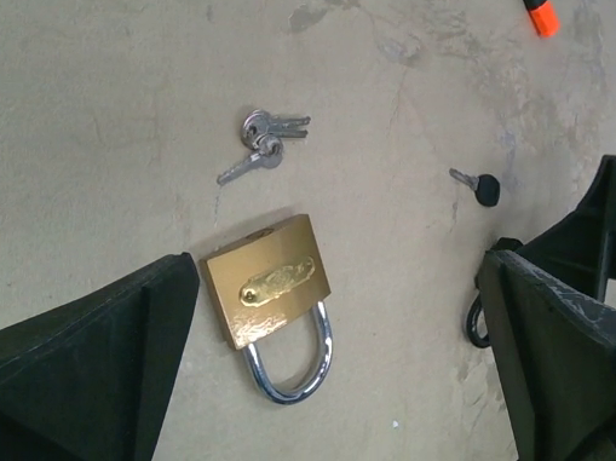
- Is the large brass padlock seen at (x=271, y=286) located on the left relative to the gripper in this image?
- yes
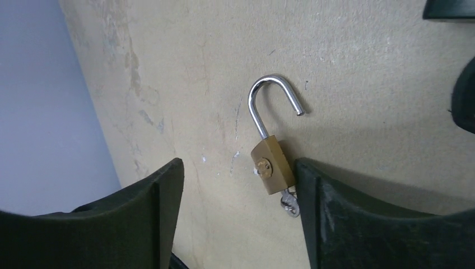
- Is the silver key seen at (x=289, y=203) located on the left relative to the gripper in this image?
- no
